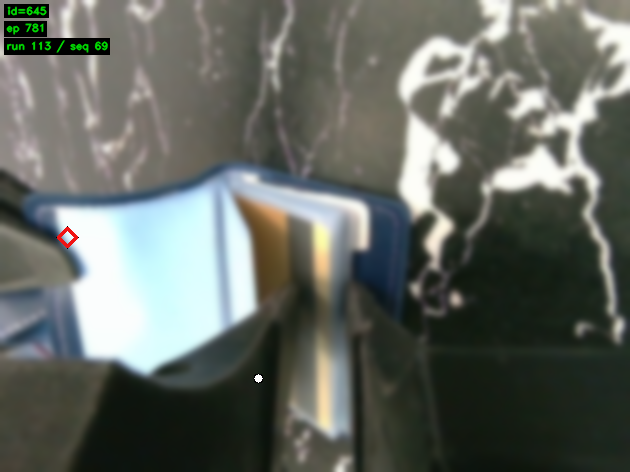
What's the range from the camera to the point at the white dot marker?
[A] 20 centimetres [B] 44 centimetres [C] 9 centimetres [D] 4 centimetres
[C] 9 centimetres
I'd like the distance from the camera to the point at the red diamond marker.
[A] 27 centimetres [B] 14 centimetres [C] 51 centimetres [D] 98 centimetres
[B] 14 centimetres
